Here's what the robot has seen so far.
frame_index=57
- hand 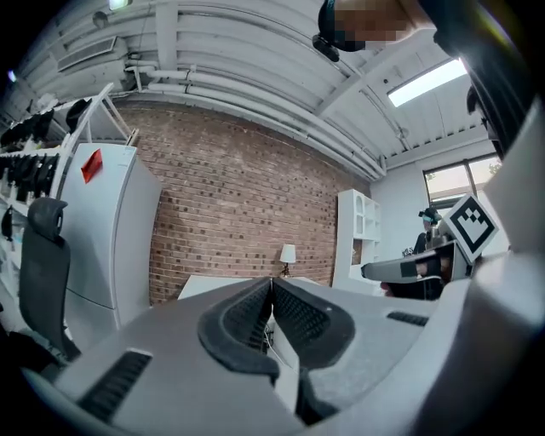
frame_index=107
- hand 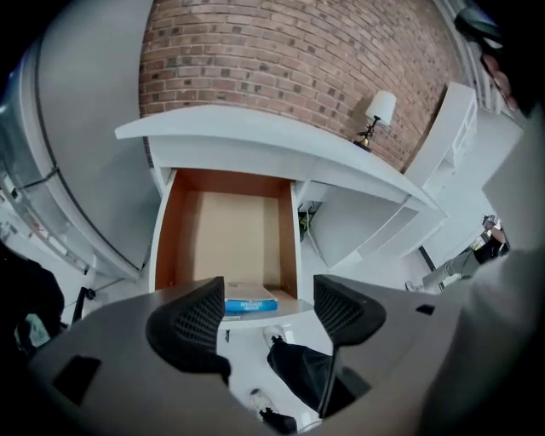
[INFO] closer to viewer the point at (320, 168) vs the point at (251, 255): the point at (320, 168)
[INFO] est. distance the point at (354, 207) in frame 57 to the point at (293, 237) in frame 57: 91 centimetres
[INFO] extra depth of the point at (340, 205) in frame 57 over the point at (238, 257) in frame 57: 54 centimetres
